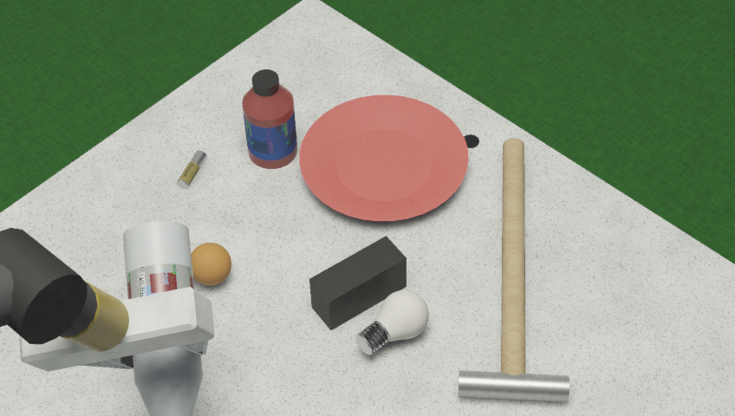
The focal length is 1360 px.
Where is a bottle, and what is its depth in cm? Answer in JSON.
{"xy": [269, 121], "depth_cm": 151.0}
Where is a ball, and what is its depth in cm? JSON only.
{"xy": [211, 263], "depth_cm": 143.3}
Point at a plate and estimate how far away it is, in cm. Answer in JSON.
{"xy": [383, 158], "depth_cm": 157.4}
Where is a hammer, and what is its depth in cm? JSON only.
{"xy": [513, 303], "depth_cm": 141.3}
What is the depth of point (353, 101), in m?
1.61
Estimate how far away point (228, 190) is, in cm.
155.2
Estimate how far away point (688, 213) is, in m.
2.35
